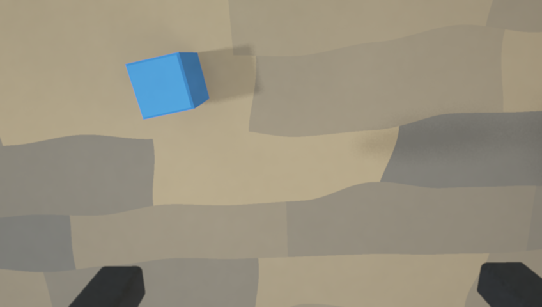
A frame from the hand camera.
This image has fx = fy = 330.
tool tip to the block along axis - 89 mm
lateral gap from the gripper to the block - 69 mm to the left
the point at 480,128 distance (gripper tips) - 191 mm
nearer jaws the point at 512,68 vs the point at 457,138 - The point at 457,138
